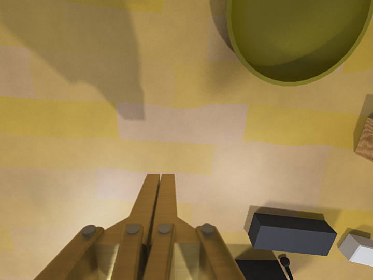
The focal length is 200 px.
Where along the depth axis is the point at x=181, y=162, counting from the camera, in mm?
189
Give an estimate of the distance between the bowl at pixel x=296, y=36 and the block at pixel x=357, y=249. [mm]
212
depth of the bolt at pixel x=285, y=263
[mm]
218
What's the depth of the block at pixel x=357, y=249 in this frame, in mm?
204
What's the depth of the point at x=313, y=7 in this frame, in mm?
148
